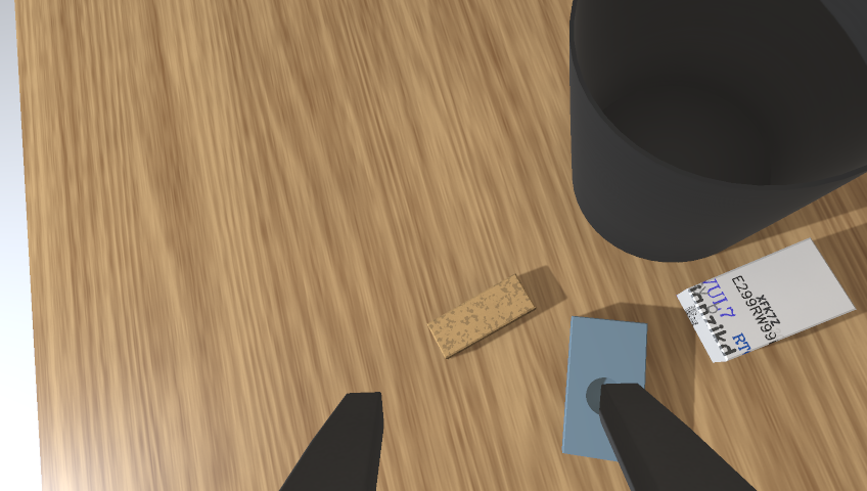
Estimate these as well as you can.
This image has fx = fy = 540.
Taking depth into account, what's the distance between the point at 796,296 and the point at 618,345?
80 mm
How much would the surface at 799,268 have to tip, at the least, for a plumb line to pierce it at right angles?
0°
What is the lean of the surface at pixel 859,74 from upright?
3°
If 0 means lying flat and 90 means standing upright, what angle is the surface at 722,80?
87°
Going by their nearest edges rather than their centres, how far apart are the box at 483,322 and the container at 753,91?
48 mm
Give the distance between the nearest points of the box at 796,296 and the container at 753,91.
10 mm
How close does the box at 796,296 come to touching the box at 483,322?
70 mm
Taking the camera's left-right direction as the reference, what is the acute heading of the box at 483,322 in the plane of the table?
28°
